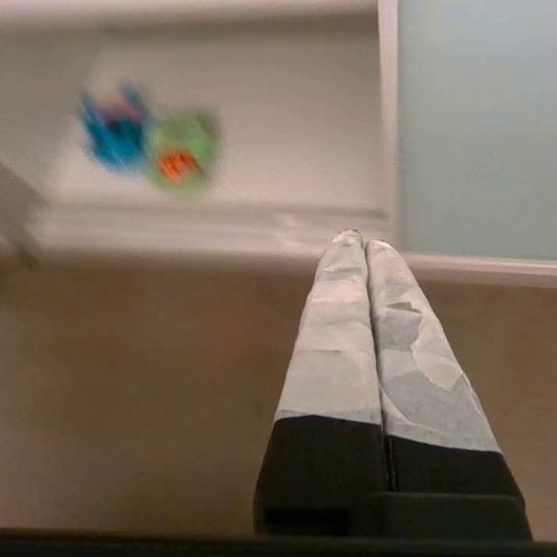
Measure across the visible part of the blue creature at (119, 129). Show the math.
Real size ≈ 13.0 cm
Edge pixels: (89, 136), (152, 122)
Size in pixels = √((152 − 89)² + (136 − 122)²) = 65 px
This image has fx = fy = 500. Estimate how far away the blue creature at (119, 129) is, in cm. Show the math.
Depth = focal length × real size ÷ size in pixels = 500 × 13.0 ÷ 65 = 100.0 cm
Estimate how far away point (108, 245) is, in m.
1.032
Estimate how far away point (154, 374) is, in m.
0.981
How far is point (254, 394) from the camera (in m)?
0.941
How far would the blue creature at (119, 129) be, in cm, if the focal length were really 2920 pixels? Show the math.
Depth = focal length × real size ÷ size in pixels = 2920 × 13.0 ÷ 65 = 584.0 cm
